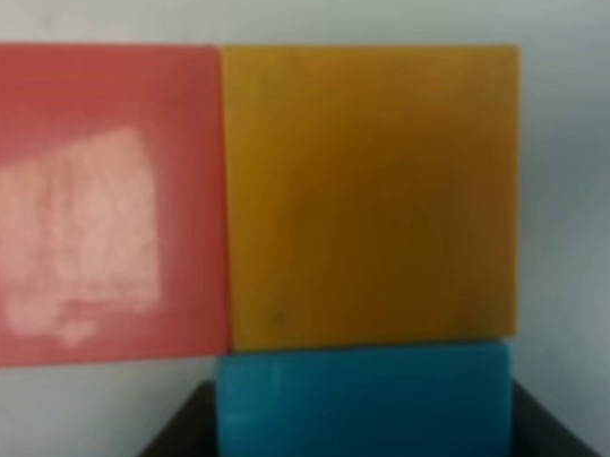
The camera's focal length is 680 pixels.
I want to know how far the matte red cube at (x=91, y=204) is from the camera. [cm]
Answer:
9.6
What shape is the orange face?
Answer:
Roughly square
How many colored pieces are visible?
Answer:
There are three colored pieces.
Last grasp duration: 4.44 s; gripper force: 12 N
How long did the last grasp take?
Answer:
The last grasp took 4.44 s.
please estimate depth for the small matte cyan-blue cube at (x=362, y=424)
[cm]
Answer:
10.0
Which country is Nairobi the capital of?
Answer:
Kenya
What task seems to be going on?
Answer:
Arranging colored blocks
